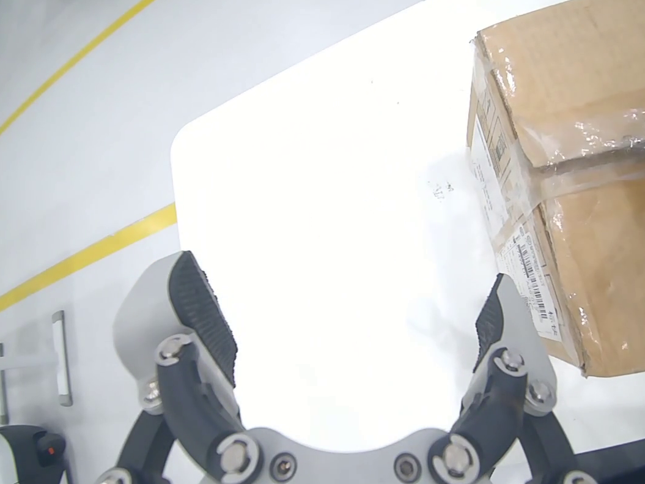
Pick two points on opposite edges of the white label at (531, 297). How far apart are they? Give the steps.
Actual span: about 8.1 cm
Endpoints: (510, 239), (546, 337)
Apparent span = sqrt((546 - 510)^2 + (337 - 239)^2) = 104 px
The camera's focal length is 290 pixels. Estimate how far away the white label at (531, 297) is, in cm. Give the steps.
Distance = focal length * actual span / apparent span = 290 * 8.1 / 104 = 22.6 cm
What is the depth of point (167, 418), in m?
0.066
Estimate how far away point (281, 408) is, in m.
0.385
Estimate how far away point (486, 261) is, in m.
0.332
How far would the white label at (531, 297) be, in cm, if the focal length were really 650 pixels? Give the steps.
Distance = focal length * actual span / apparent span = 650 * 8.1 / 104 = 50.6 cm
